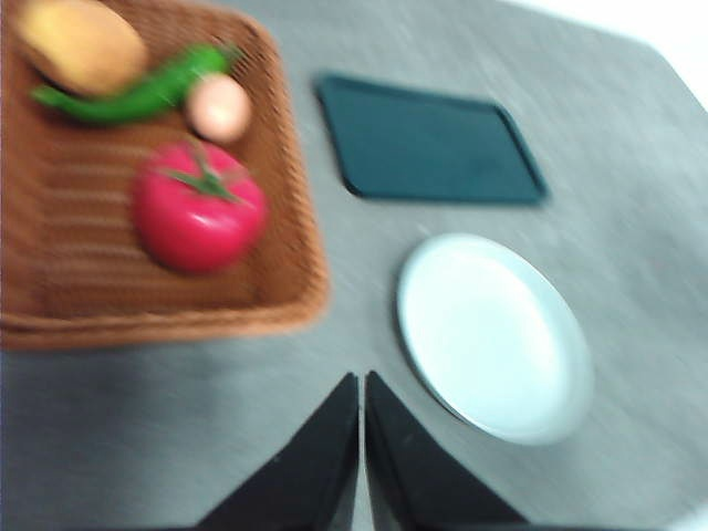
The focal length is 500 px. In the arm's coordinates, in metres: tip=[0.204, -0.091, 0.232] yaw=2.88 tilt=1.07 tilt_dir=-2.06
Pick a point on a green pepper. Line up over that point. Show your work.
Green pepper: pixel (138, 94)
Going straight down, the gripper lands: below the image
Offset right in the image: about -0.118 m
Offset up in the image: about 0.282 m
Image right, in the arm's axes = (cos(yaw), sin(yaw)) = (cos(2.88), sin(2.88)) = (-0.966, 0.259)
Image up, in the arm's axes = (-sin(yaw), cos(yaw)) = (-0.259, -0.966)
Move = offset right * image right + offset up * image up = -0.118 * (-0.966, 0.259) + 0.282 * (-0.259, -0.966) = (0.041, -0.303) m
Goal = tip + move = (0.204, -0.091) + (0.041, -0.303) = (0.245, -0.394) m
Length of the move = sqrt(0.041^2 + (-0.303)^2) = 0.306 m
Lined up before the move (within 0.02 m)? 0.306 >= 0.02, so no
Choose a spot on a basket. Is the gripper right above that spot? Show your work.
Basket: pixel (94, 221)
Going straight down, the gripper lands: below the image
Offset right in the image: about -0.118 m
Offset up in the image: about 0.181 m
Image right, in the arm's axes = (cos(yaw), sin(yaw)) = (cos(2.88), sin(2.88)) = (-0.966, 0.259)
Image up, in the arm's axes = (-sin(yaw), cos(yaw)) = (-0.259, -0.966)
Move = offset right * image right + offset up * image up = -0.118 * (-0.966, 0.259) + 0.181 * (-0.259, -0.966) = (0.067, -0.205) m
Goal = tip + move = (0.204, -0.091) + (0.067, -0.205) = (0.271, -0.296) m
Length of the move = sqrt(0.067^2 + (-0.205)^2) = 0.216 m
Lined up (within 0.02 m)? 0.216 >= 0.02, so no
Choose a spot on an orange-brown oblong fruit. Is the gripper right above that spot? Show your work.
Orange-brown oblong fruit: pixel (81, 45)
Going straight down, the gripper lands: below the image
Offset right in the image: about -0.150 m
Offset up in the image: about 0.263 m
Image right, in the arm's axes = (cos(yaw), sin(yaw)) = (cos(2.88), sin(2.88)) = (-0.966, 0.259)
Image up, in the arm's axes = (-sin(yaw), cos(yaw)) = (-0.259, -0.966)
Move = offset right * image right + offset up * image up = -0.150 * (-0.966, 0.259) + 0.263 * (-0.259, -0.966) = (0.077, -0.293) m
Goal = tip + move = (0.204, -0.091) + (0.077, -0.293) = (0.281, -0.384) m
Length of the move = sqrt(0.077^2 + (-0.293)^2) = 0.303 m
Lined up (within 0.02 m)? 0.303 >= 0.02, so no
